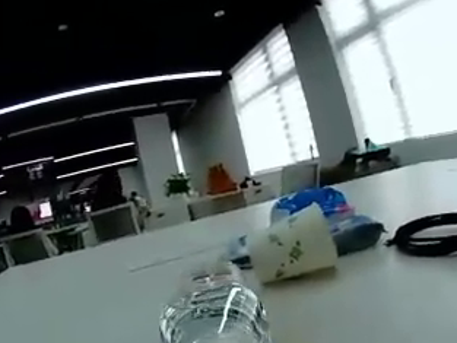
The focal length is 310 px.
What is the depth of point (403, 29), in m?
2.069
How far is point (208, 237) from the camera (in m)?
0.720
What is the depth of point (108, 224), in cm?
257.2
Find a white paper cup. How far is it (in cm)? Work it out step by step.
Position in the image: (295, 247)
Edges: (250, 254), (328, 234)
Span in the image = √((328 - 250)² + (254 - 234)²) = 81 px
Actual span ≈ 8.7 cm
Depth = focal length × actual span / span in the image = 310 × 8.7 / 81 = 33.3 cm
